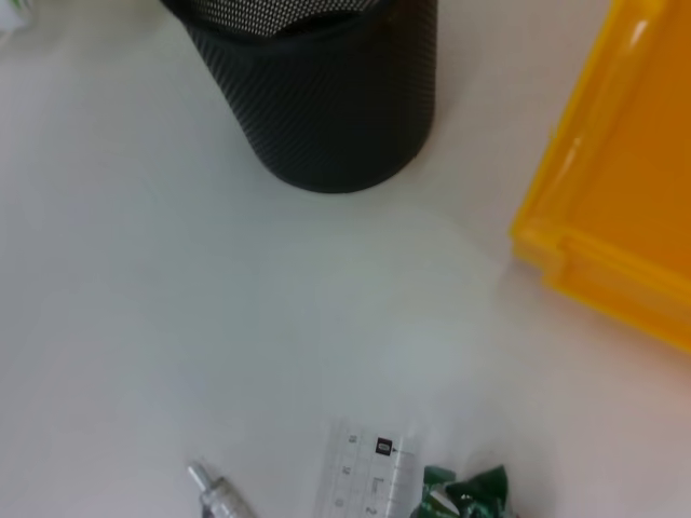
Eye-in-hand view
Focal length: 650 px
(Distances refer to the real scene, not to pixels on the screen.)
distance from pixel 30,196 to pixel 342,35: 18 cm
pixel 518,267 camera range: 24 cm
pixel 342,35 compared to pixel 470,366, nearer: pixel 342,35
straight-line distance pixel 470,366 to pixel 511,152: 9 cm
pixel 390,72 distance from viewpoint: 19 cm
